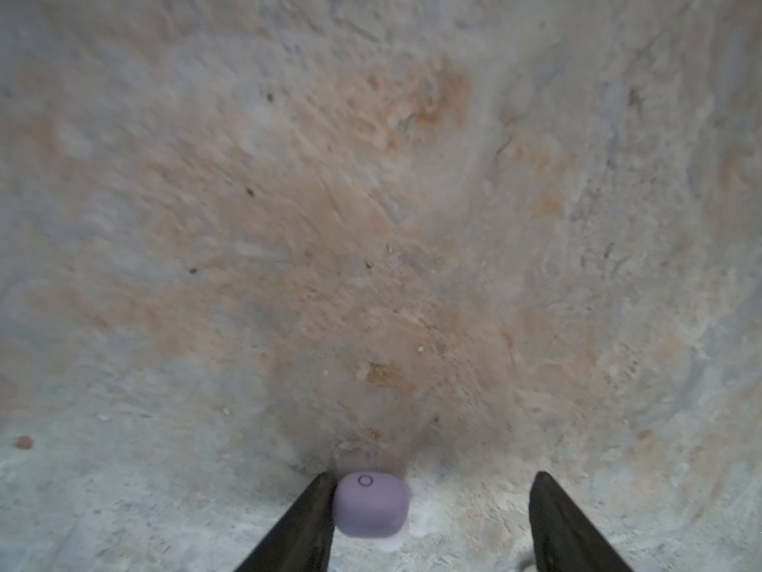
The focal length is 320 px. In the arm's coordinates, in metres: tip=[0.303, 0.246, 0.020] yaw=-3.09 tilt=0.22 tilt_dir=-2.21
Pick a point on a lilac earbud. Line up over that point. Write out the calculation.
Lilac earbud: pixel (372, 495)
Where the gripper would land: (420, 475)
Gap right in the picture ~ -0.014 m
Gap up in the picture ~ 0.003 m
Picture right, in the arm's axes = (cos(yaw), sin(yaw)) = (cos(-3.09), sin(-3.09)) = (-0.999, -0.052)
Picture up, in the arm's axes = (-sin(yaw), cos(yaw)) = (0.052, -0.999)
Move = gap right * picture right + gap up * picture up = -0.014 * (-0.999, -0.052) + 0.003 * (0.052, -0.999) = (0.014, -0.002) m
New position = tip + move = (0.303, 0.246) + (0.014, -0.002) = (0.317, 0.244) m
Length of the move = sqrt(0.014**2 + (-0.002)**2) = 0.014 m
Lined up before moving (within 0.02 m)? 0.014 < 0.02, so yes
